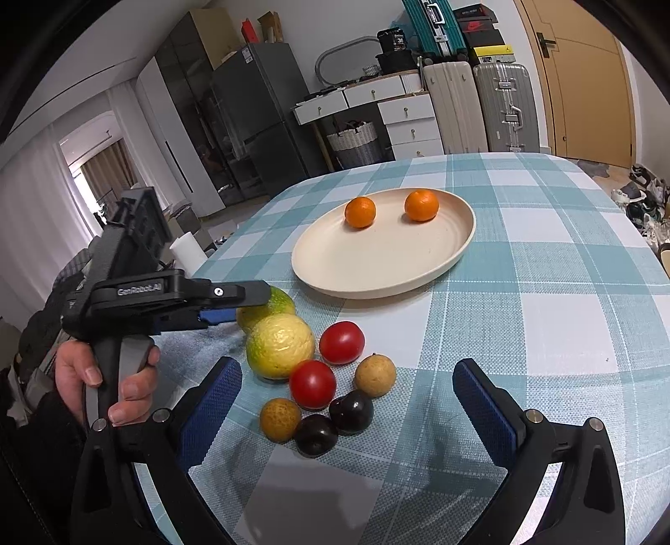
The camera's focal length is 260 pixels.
Query: What's the as-the-crow-flies distance from the surface at 240,487 to the surface at 426,286, in millimetres? Digits only.
Result: 200
Query: cream plate visible? Write 1 for yes and 0 for no.
Result: 1
